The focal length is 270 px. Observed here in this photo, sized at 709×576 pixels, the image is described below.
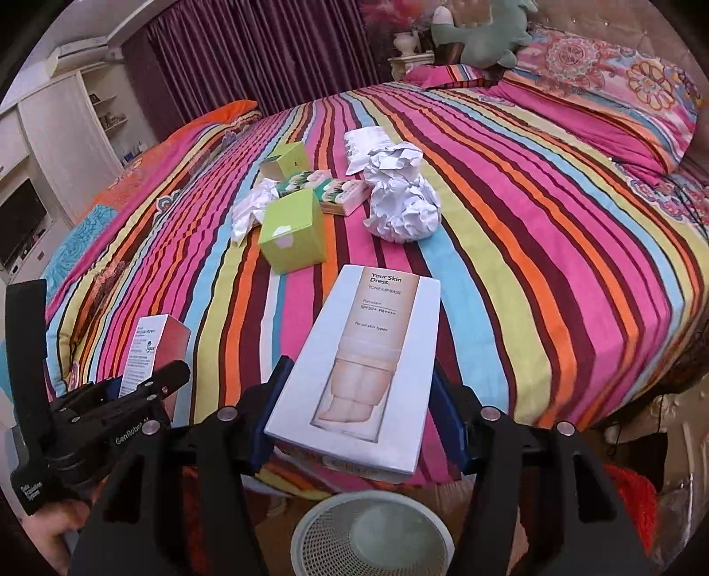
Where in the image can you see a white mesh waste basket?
(309,527)

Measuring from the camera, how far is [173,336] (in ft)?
0.56

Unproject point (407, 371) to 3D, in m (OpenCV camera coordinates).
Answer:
(0.018, 0.029, 0.094)

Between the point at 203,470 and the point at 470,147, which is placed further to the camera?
the point at 470,147

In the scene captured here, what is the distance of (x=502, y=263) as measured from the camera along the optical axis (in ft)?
0.70

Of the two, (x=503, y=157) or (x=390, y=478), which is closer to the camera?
(x=390, y=478)

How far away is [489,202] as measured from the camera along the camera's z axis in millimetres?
270

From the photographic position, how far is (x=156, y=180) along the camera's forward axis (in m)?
0.60

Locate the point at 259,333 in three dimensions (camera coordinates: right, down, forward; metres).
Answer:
(-0.089, 0.038, 0.230)

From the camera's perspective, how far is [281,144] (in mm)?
642

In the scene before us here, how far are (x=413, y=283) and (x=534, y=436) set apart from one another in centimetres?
8.6

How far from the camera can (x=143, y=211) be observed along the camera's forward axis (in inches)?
20.89

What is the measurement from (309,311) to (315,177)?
224mm

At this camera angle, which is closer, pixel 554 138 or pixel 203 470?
pixel 203 470

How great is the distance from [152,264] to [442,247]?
0.49m

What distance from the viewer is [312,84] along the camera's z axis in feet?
7.03

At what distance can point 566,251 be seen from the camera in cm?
20.0

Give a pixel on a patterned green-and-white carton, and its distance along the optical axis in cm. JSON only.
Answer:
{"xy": [336, 190], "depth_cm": 31.3}

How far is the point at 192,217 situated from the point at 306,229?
40.6 cm
